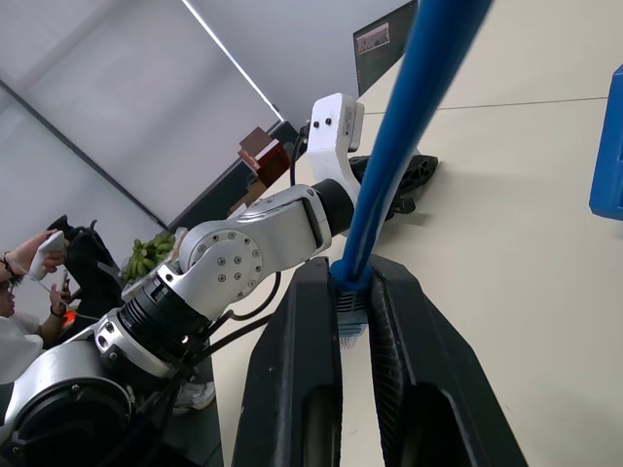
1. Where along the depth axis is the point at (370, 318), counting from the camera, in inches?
3.2
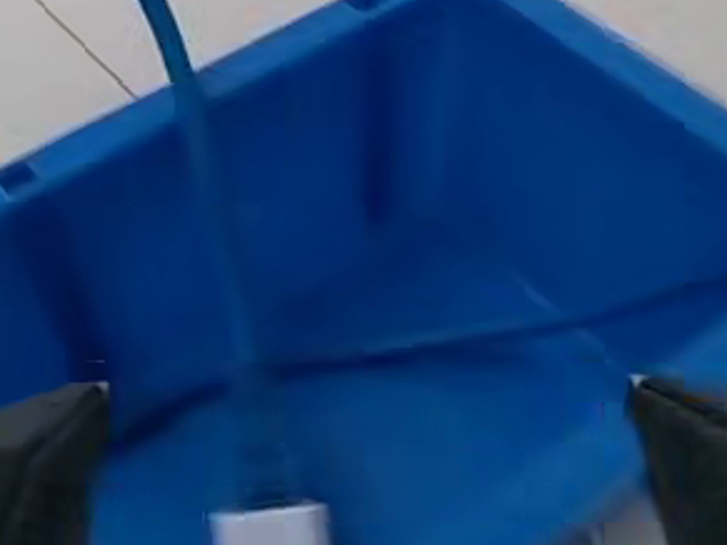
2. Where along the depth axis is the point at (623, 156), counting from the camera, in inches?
8.7
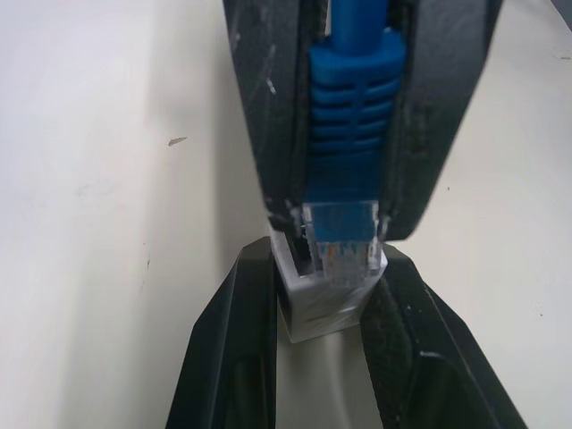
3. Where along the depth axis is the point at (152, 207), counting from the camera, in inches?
4.6
